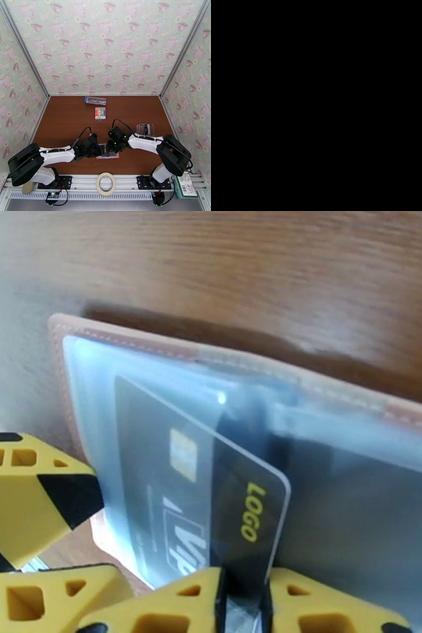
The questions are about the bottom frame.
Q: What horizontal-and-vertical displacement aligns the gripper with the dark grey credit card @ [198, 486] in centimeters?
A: 1.6 cm to the left and 2.0 cm up
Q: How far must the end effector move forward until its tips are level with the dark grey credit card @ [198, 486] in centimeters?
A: About 1.2 cm
